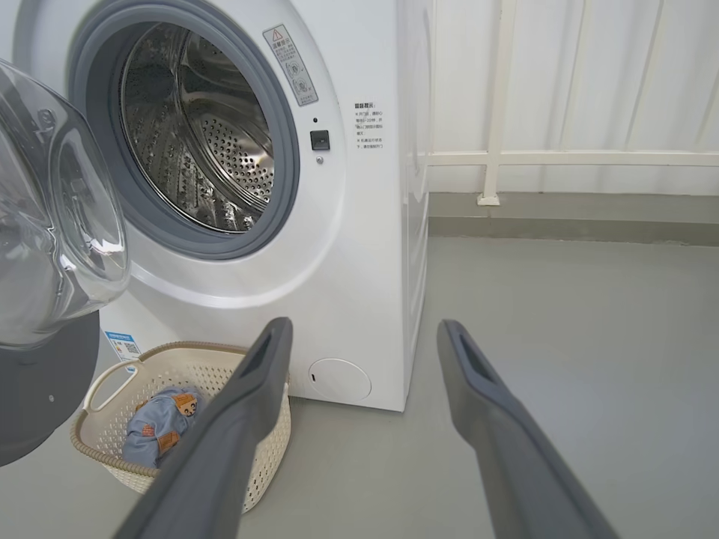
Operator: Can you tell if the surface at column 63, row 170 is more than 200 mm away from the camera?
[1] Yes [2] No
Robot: 1
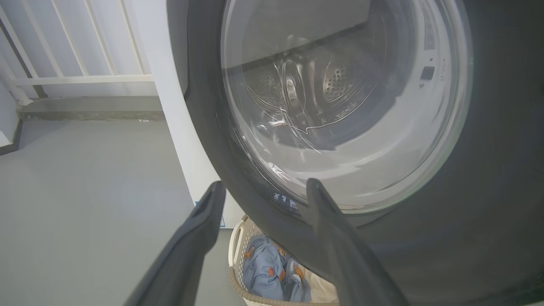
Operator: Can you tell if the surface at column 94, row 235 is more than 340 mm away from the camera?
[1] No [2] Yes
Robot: 2
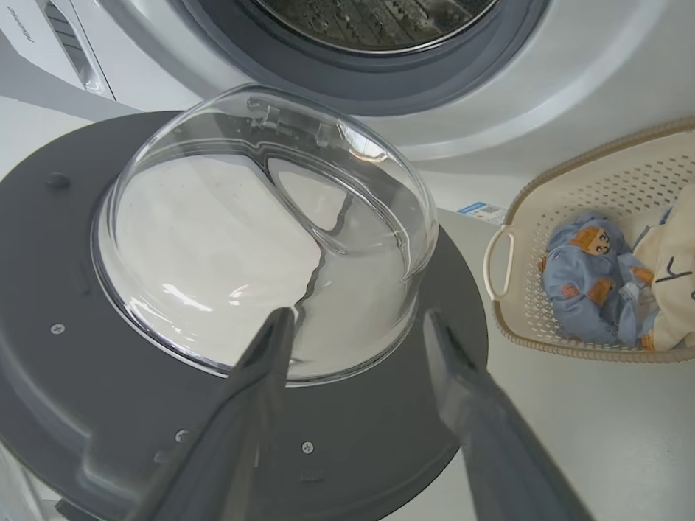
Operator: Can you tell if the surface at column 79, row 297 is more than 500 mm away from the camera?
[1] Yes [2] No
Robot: 2
